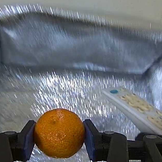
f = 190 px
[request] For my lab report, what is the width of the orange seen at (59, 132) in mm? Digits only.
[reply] 32
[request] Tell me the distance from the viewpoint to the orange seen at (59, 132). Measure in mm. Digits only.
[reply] 113
